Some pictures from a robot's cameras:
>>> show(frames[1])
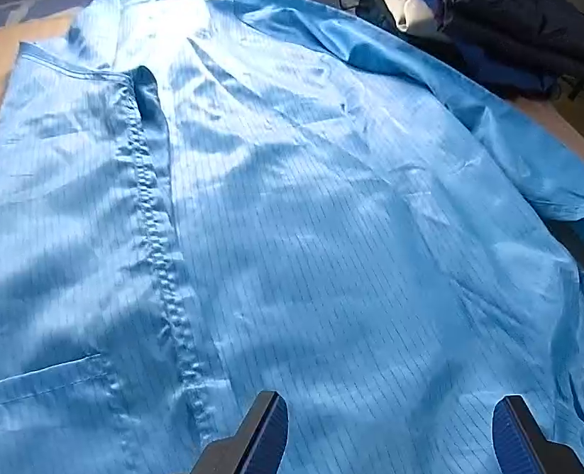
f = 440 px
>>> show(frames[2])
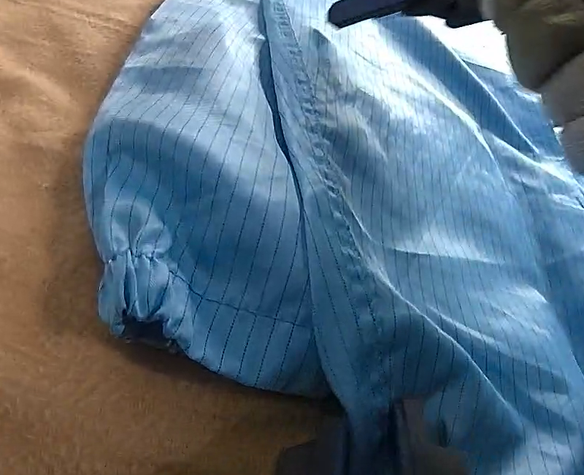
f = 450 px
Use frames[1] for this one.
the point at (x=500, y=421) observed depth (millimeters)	97
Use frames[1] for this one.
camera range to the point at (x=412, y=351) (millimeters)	248
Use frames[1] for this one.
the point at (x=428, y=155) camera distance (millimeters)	366
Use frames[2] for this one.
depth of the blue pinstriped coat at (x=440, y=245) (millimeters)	150
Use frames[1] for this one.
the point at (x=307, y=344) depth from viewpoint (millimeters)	237
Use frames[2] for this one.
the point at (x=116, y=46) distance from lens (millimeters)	192
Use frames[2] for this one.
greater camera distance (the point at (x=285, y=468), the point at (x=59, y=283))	point at (x=59, y=283)
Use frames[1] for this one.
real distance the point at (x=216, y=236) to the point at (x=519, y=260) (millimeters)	215
